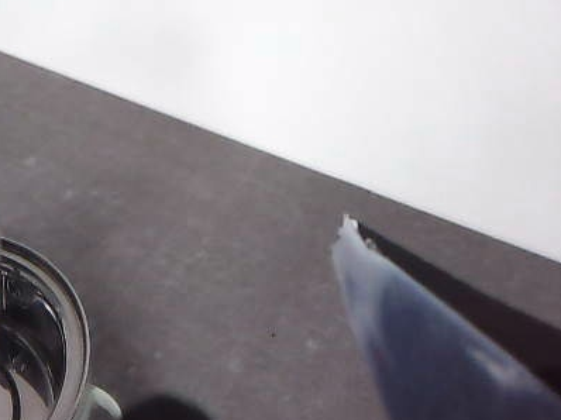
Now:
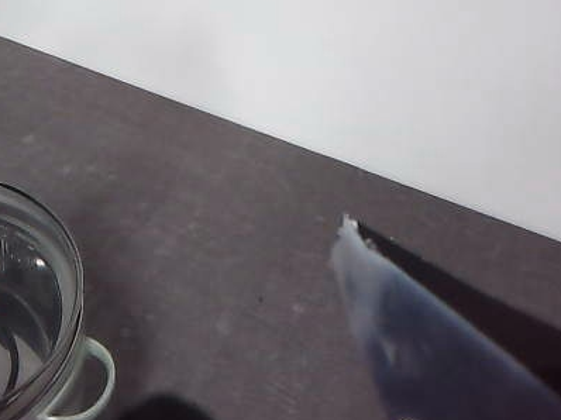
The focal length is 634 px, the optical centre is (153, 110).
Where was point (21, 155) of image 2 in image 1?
[23, 179]
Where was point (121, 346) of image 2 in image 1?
[128, 386]
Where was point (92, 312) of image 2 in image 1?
[98, 349]
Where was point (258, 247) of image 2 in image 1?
[269, 277]
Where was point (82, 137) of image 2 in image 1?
[85, 159]
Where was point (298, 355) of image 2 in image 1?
[313, 396]
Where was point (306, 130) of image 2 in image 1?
[317, 152]
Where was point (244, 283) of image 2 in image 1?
[255, 317]
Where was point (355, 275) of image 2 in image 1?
on the gripper
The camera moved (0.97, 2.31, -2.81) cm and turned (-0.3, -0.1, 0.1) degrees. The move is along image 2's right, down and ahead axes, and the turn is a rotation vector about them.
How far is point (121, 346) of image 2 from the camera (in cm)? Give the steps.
Match in image 1: (128, 386)
Lens distortion: small
Corrected for the turn = (128, 386) rotated by (0.3, 0.1, -0.1) degrees = (130, 382)
Parallax in y = 382 - 346 = 36 px
Pixels from centre = 382 - 110 = 272 px
Depth = (focal length * move down - pixels from centre * move ahead) / parallax = (634 * 2.31 - 272 * (-2.81)) / 36 = (1464.54 - (-764.32)) / 36 = 2228.86 / 36 = 61.9 cm
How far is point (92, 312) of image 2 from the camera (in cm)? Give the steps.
Match in image 1: (98, 349)
Lens distortion: small
Corrected for the turn = (98, 349) rotated by (0.3, 0.1, -0.1) degrees = (100, 345)
Parallax in y = 345 - 312 = 33 px
Pixels from centre = 345 - 110 = 235 px
Depth = (focal length * move down - pixels from centre * move ahead) / parallax = (634 * 2.31 - 235 * (-2.81)) / 33 = (1464.54 - (-660.35)) / 33 = 2124.89 / 33 = 64.4 cm
